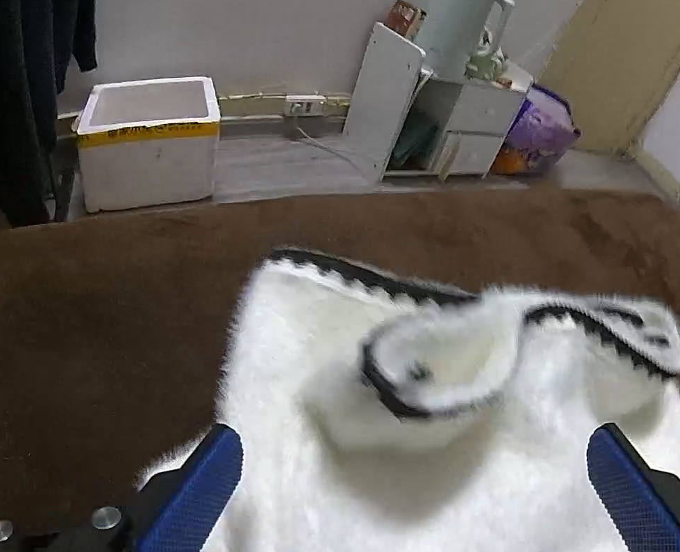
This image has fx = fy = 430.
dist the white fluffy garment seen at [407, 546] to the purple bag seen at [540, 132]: 138.1 centimeters
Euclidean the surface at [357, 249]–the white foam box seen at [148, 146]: 71.4 centimeters
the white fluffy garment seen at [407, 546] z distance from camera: 15.0 centimeters
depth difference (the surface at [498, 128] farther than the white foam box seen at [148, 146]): 35.8 centimeters
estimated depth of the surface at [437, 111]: 108.9 centimeters
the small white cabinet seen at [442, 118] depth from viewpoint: 108.7 centimeters
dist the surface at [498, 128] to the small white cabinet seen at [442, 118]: 20.8 centimeters
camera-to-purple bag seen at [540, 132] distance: 123.5 centimeters
